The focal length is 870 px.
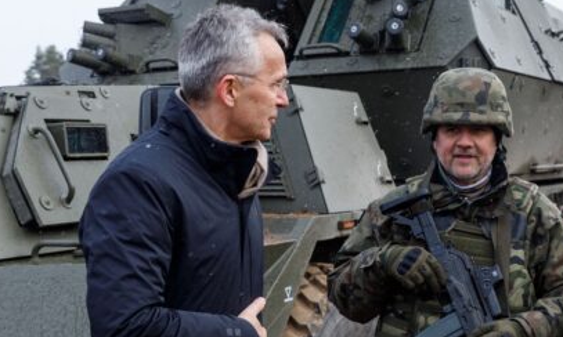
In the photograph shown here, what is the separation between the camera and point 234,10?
219 cm

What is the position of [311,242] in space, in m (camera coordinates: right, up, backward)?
(0.14, -0.33, -3.87)

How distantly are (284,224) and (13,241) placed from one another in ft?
3.84

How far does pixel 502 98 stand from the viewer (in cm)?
295

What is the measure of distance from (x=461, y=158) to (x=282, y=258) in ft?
3.55

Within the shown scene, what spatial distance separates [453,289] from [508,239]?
0.86 feet

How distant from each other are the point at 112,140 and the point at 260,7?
296 cm

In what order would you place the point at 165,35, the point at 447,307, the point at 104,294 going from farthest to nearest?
the point at 165,35 → the point at 447,307 → the point at 104,294

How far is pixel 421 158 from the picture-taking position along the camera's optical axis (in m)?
5.13

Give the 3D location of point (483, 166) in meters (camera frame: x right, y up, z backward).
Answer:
(0.68, 0.01, -2.87)

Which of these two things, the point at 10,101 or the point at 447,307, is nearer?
the point at 447,307

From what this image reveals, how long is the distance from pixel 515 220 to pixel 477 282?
251 millimetres

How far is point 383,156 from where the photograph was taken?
483 centimetres

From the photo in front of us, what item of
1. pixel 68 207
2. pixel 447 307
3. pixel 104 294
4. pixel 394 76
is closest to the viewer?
pixel 104 294

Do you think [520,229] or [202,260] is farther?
[520,229]

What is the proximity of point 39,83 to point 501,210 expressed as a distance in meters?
2.70

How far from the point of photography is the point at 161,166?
6.56 feet

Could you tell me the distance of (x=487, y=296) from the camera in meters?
2.70

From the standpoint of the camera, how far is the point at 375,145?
4828 millimetres

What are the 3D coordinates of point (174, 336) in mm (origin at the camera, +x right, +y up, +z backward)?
(-227, -359, -1866)

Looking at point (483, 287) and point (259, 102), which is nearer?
point (259, 102)

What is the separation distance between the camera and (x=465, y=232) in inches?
112

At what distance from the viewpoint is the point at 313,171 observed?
4.17 m
